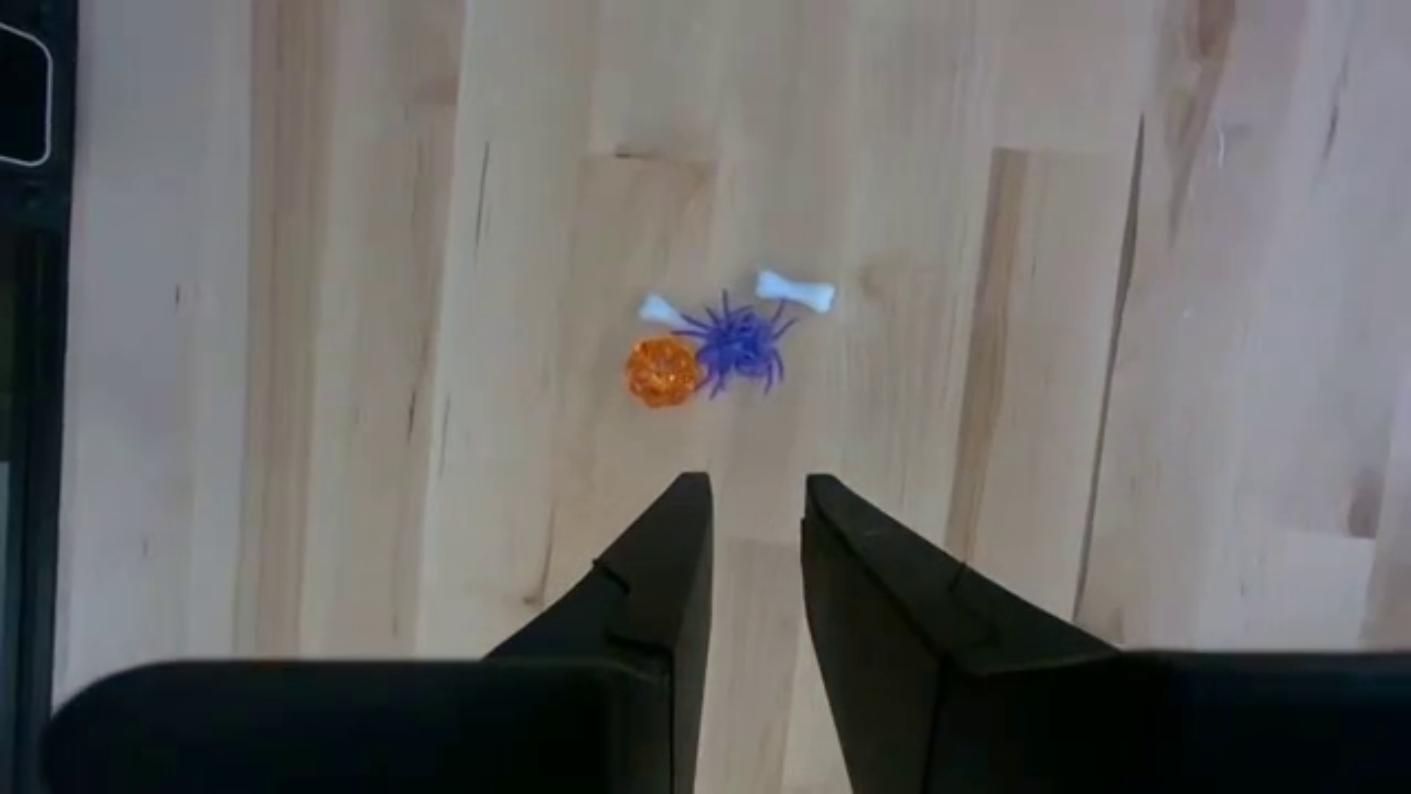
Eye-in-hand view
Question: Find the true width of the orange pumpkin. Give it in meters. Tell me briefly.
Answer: About 0.024 m, judging by the image.

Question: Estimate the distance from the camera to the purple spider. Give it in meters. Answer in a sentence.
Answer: The depth is 0.234 m.

